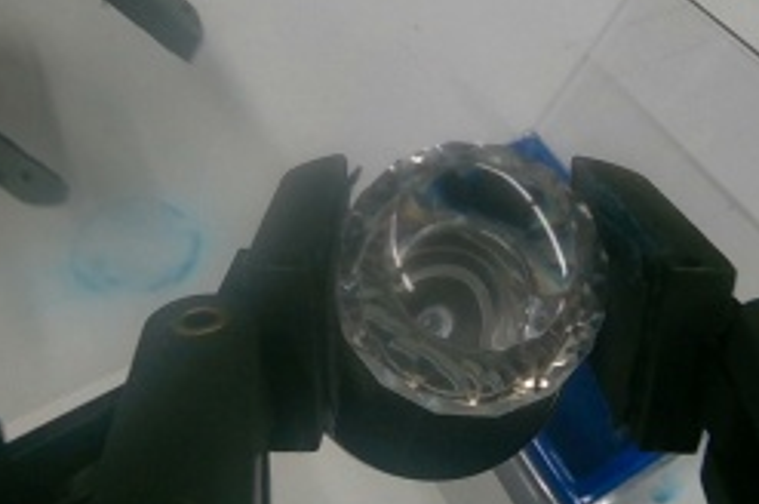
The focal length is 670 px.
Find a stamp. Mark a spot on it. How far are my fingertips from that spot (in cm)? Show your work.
Where the fingertips would meet: at (457, 232), depth ≈ 11.2 cm
Stamp: at (468, 287), depth ≈ 9.0 cm
Forward = object depth - fingertip depth = 9.0 - 11.2 = -2.2 cm
Right of the fingertips ≈ 0.0 cm
Down from the fingertips ≈ 0.6 cm
Total distance = √(forward² + right² + down²) = √((-2.2)² + 0.0² + 0.6²) = 2.3 cm
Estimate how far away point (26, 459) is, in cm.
6.3
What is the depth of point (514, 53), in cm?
35.2
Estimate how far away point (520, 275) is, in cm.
8.9
